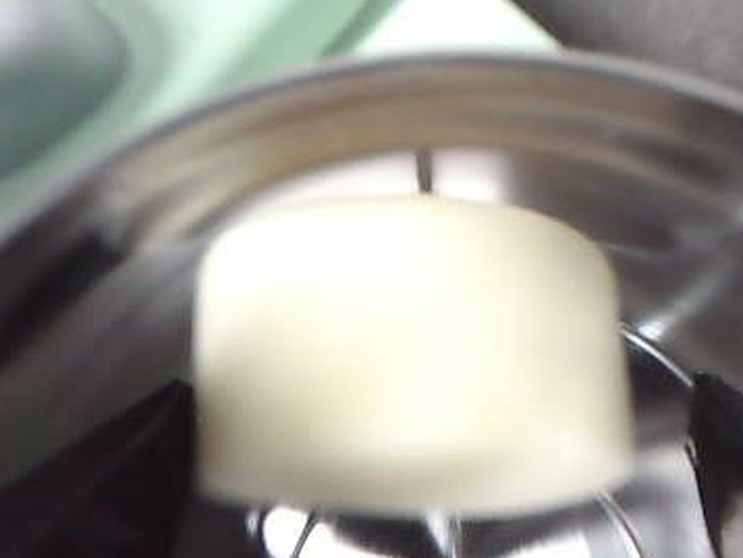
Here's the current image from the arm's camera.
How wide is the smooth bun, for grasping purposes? 37 millimeters
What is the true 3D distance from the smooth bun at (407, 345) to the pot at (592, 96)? 36 millimeters
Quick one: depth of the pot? 108 millimeters
